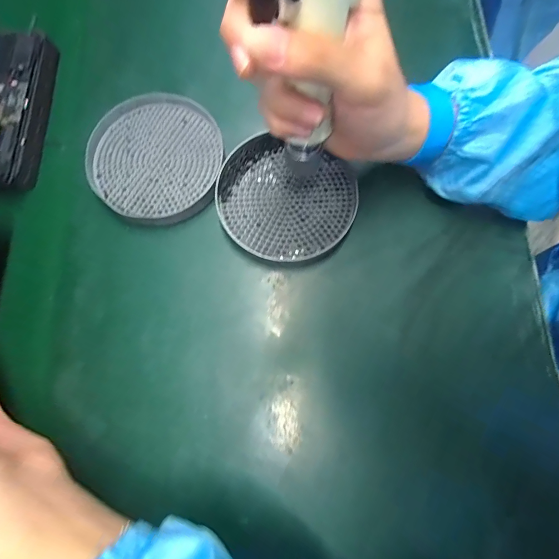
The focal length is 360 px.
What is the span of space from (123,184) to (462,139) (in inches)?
10.54

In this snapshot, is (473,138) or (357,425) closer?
(473,138)

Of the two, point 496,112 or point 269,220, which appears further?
point 269,220

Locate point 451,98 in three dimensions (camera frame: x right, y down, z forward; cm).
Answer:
(11.6, -12.2, 24.5)

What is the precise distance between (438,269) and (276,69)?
226 millimetres

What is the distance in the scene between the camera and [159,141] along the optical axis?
318 mm

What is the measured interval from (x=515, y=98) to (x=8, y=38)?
43.2 centimetres

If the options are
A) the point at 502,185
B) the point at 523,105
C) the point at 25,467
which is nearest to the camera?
the point at 25,467

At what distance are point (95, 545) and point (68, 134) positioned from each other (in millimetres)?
341

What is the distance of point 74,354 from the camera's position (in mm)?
276

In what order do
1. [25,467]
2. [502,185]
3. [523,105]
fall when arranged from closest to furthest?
[25,467] < [523,105] < [502,185]

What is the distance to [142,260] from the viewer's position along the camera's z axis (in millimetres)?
306

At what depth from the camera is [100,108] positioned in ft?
1.16

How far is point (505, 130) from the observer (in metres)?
0.24

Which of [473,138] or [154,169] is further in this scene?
[154,169]

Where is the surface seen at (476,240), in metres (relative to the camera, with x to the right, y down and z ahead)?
(0.169, -0.034, 0.310)

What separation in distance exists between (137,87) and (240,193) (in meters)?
0.17

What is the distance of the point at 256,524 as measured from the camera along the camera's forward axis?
0.835ft

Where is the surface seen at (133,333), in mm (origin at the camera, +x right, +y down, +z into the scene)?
(-117, 43, 287)

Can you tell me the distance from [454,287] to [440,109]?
0.15 metres

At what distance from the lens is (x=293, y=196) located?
0.996 feet

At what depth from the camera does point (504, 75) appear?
240 mm

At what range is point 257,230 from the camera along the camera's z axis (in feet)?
0.98
